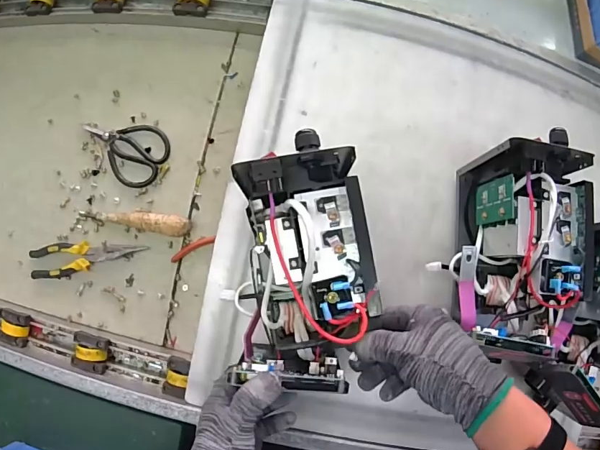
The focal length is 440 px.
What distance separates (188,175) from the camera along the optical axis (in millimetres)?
630

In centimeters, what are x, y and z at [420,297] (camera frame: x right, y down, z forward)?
(15.3, 8.9, 53.6)

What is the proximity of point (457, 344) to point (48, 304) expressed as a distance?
589 millimetres

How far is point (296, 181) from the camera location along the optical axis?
429mm

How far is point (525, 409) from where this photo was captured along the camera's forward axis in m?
0.29

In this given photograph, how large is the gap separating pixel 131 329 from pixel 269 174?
360 millimetres

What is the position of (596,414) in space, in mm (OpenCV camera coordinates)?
(350, 205, 391)

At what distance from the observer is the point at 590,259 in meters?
0.40

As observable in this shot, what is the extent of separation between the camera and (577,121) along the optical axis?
575 mm

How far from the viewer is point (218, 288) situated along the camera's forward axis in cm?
54.5

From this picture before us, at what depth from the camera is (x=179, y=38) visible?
0.66 m

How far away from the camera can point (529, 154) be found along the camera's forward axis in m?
0.40

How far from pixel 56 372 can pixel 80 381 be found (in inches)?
1.51

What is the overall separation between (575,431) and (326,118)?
589 millimetres

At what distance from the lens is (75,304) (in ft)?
2.00

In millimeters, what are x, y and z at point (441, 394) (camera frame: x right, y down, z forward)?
(118, 135, 329)
